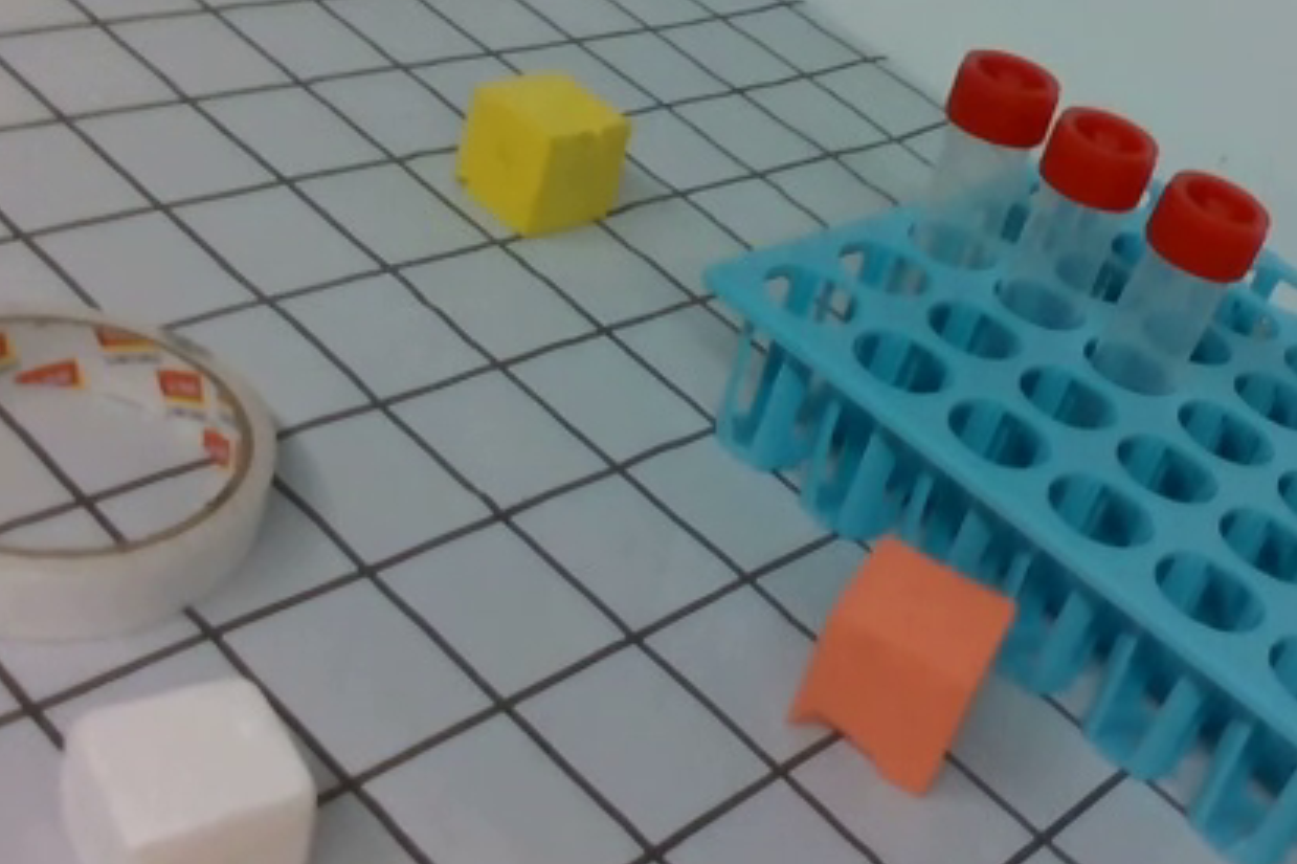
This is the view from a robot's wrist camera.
### If I drag the yellow cube at pixel <544, 142> straight away from the red-capped test tube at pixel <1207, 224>, which way does it move in the image, left or right?
Left.

### Suppose you trimmed away the left half of the picture. Would most of the blue rack at pixel <1292, 554> remain?
Yes.

### Scanning the image from right to left, is the yellow cube at pixel <544, 142> passed before the red-capped test tube?
No.

